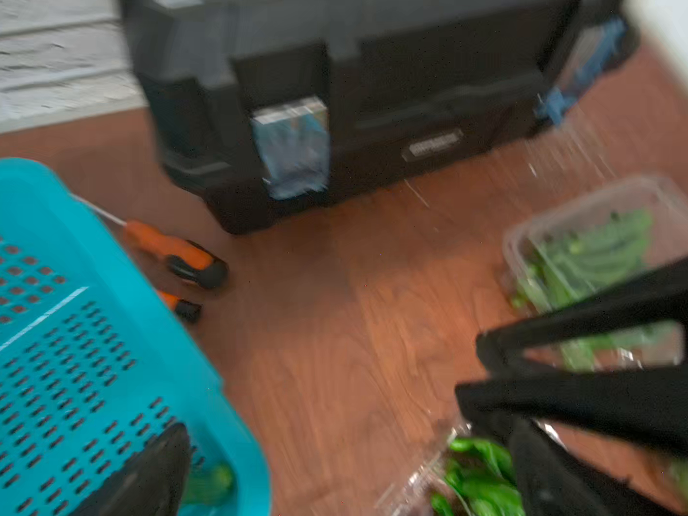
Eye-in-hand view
From the lens, the orange-and-black screwdriver seen at 187,258 is about 26.4 cm away.
The arm's lateral step to align the jaws with the blue basket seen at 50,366 is 23.3 cm left.
The in-plane displacement between the gripper axis and the black toolbox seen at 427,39 amounts to 4.5 cm right and 10.2 cm up.
In the gripper's forward direction, the gap from the tips to the blue basket measures 12.2 cm.
